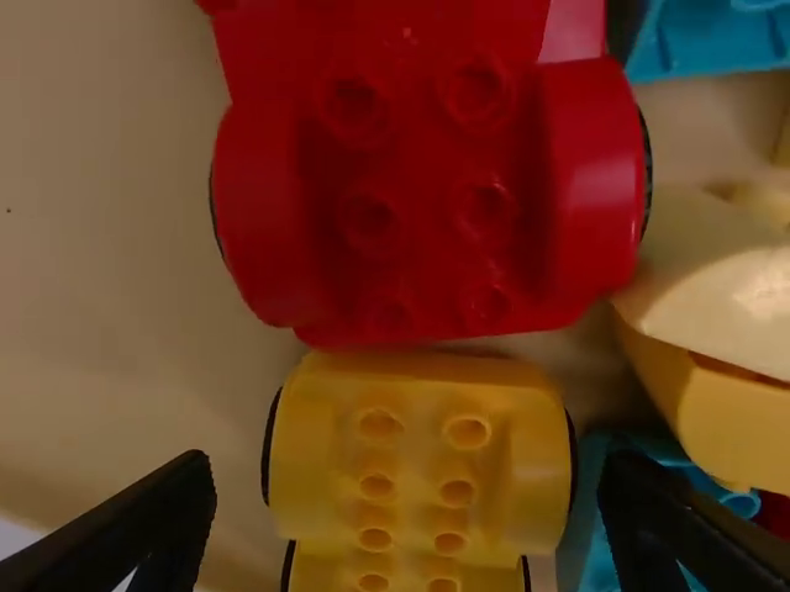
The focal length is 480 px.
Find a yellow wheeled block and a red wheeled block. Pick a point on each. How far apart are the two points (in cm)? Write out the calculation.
Yellow wheeled block: pixel (417, 450), depth ≈ 8.9 cm
Red wheeled block: pixel (425, 204), depth ≈ 6.7 cm
Gap across the image ≈ 4.1 cm
Depth gap = 8.9 − 6.7 = 2.2 cm
Distance = √(gap across the image² + depth gap²) = √(4.1² + 2.2²) = 4.7 cm
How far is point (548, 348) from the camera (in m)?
0.11
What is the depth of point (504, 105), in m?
0.06
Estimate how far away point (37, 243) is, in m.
0.10
